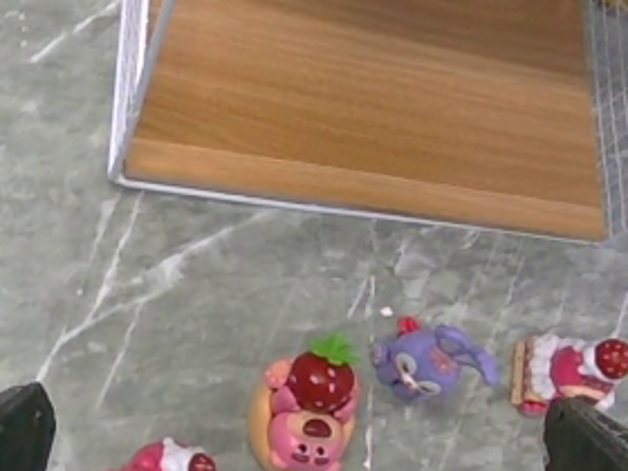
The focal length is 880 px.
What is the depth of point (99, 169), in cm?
45.4
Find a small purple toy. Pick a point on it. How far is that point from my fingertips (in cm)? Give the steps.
Where the fingertips would meet: pixel (294, 412), depth ≈ 14.9 cm
Small purple toy: pixel (418, 364), depth ≈ 43.5 cm
Ahead = object depth - fingertip depth = 43.5 - 14.9 = 28.6 cm
Right of the fingertips ≈ 5.0 cm
Down from the fingertips ≈ 1.0 cm
Distance = √(ahead² + right² + down²) = √(28.6² + 5.0² + 1.0²) = 29.1 cm
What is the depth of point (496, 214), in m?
0.518
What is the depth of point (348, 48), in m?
0.511
